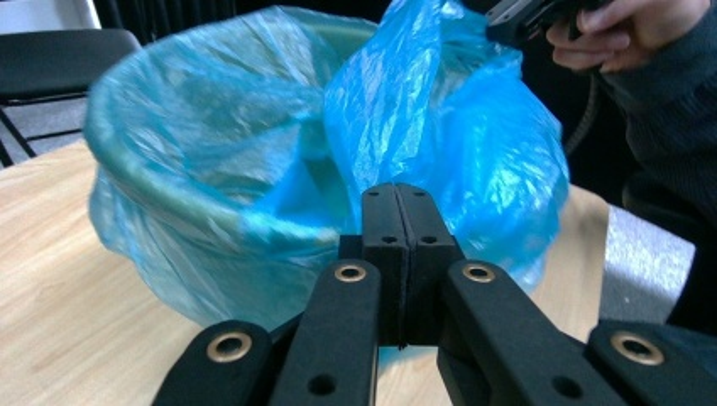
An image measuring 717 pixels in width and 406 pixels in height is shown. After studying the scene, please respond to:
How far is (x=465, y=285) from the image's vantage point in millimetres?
68

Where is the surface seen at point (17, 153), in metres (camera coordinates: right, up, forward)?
(-1.226, 0.182, 1.312)

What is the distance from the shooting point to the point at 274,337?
65mm

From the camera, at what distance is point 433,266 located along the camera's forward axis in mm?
79

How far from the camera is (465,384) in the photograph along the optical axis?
67 mm

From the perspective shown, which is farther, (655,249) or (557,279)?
(655,249)

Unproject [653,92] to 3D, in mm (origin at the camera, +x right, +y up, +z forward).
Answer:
(231, 87, 285)

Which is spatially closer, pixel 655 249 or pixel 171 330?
pixel 171 330

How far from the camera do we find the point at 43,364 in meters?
0.259

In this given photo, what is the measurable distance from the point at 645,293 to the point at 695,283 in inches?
37.65

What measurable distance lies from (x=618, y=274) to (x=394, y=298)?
57.74 inches

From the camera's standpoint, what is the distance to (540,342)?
0.054 meters

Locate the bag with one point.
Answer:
(440,127)

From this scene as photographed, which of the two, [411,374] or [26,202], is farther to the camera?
[26,202]

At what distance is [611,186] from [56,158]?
1430 millimetres

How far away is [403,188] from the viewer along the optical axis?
0.361ft

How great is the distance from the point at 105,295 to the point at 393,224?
316 mm

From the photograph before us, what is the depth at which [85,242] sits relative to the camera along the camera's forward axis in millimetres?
341
